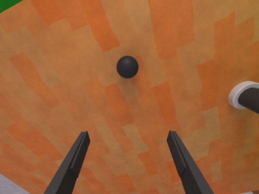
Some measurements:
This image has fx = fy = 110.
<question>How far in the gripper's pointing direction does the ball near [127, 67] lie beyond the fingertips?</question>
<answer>166 mm</answer>
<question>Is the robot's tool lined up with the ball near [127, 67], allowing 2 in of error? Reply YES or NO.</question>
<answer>YES</answer>
